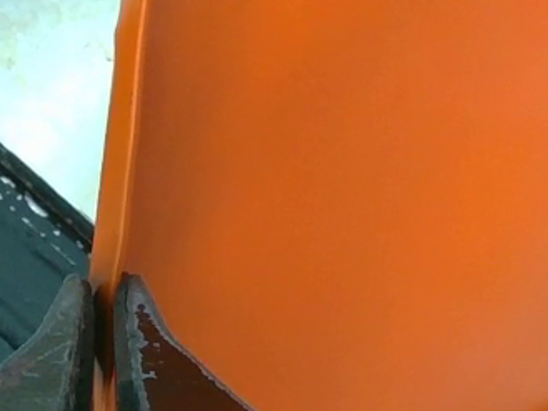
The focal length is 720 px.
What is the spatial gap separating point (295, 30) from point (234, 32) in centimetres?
1.9

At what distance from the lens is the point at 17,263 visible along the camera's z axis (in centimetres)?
33.8

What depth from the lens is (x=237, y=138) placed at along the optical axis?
175 mm

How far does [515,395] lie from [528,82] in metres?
0.115

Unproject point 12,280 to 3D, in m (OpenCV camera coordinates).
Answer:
(-0.128, 0.037, 0.338)

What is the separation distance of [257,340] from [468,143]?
9.7cm

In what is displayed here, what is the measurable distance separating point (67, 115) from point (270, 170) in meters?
0.180

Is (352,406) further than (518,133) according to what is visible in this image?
No

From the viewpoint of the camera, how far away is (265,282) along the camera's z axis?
7.42 inches

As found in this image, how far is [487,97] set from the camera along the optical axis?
0.240 meters

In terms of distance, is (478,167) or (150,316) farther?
(478,167)

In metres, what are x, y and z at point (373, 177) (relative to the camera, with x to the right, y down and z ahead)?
(0.027, -0.008, 0.211)

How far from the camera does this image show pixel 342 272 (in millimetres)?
208

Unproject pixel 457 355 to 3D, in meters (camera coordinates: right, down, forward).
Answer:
(0.059, 0.050, 0.256)

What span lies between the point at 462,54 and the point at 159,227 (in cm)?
11.5

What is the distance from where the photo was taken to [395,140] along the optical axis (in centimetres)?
21.4

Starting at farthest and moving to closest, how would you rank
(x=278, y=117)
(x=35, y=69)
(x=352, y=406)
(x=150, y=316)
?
(x=35, y=69) → (x=352, y=406) → (x=278, y=117) → (x=150, y=316)

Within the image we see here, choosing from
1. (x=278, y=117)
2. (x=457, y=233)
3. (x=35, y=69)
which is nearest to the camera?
(x=278, y=117)

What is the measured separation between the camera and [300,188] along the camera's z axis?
192 mm

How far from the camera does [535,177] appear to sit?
26.9 centimetres

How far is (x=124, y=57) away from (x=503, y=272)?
0.174m

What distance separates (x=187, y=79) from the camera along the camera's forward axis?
162 mm
